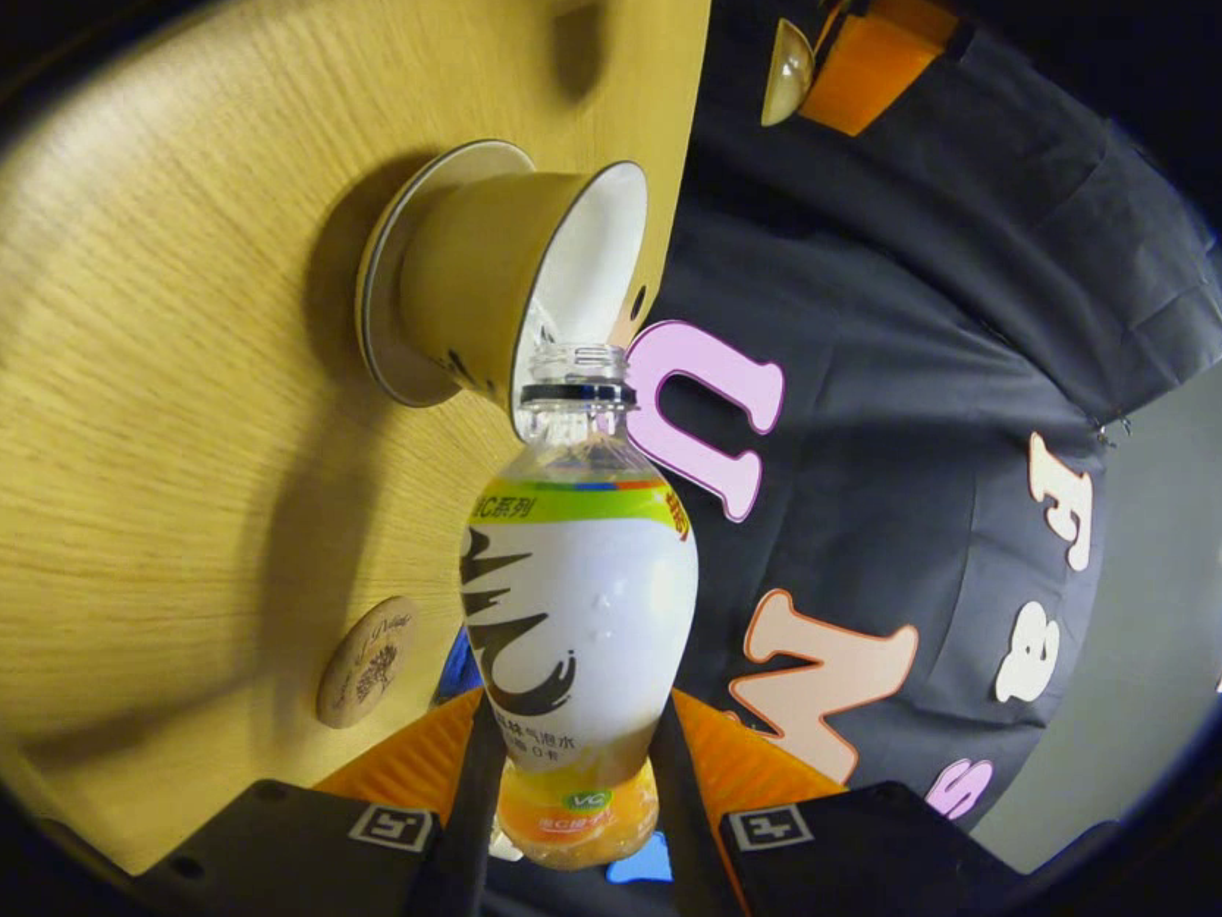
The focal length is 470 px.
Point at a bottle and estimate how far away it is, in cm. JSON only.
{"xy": [577, 537], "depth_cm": 10.7}
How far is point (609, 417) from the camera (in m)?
0.125
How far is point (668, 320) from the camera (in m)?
0.851
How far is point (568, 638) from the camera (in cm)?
10.5
